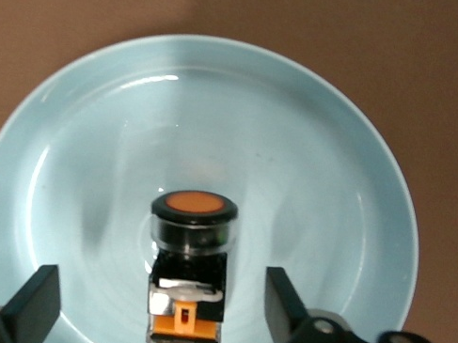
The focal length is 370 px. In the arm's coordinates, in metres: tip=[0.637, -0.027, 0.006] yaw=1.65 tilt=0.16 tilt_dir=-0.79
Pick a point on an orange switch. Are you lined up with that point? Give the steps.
Orange switch: pixel (187, 288)
Going straight down, the gripper lands at: (162, 288)
Error right in the image ≈ 0.014 m
Error up in the image ≈ 0.016 m
Image right, in the arm's axes = (cos(yaw), sin(yaw)) = (cos(1.65), sin(1.65)) = (-0.079, 0.997)
Image up, in the arm's axes = (-sin(yaw), cos(yaw)) = (-0.997, -0.079)
Move = error right · image right + error up · image up = 0.014 · (-0.079, 0.997) + 0.016 · (-0.997, -0.079) = (-0.017, 0.013) m
Target = tip + move = (0.637, -0.027) + (-0.017, 0.013) = (0.620, -0.014) m
Distance to move = √((-0.017)² + 0.013²) = 0.021 m
Lined up (within 0.02 m)? 0.021 ≥ 0.02, so no
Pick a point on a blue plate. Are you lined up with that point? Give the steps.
Blue plate: pixel (70, 165)
Going straight down, the gripper lands at: (162, 288)
Error right in the image ≈ -0.040 m
Error up in the image ≈ 0.055 m
Image right, in the arm's axes = (cos(yaw), sin(yaw)) = (cos(1.65), sin(1.65)) = (-0.079, 0.997)
Image up, in the arm's axes = (-sin(yaw), cos(yaw)) = (-0.997, -0.079)
Move = error right · image right + error up · image up = -0.040 · (-0.079, 0.997) + 0.055 · (-0.997, -0.079) = (-0.052, -0.044) m
Target = tip + move = (0.637, -0.027) + (-0.052, -0.044) = (0.585, -0.071) m
Distance to move = √((-0.052)² + (-0.044)²) = 0.068 m
Lined up (within 0.02 m)? 0.068 ≥ 0.02, so no
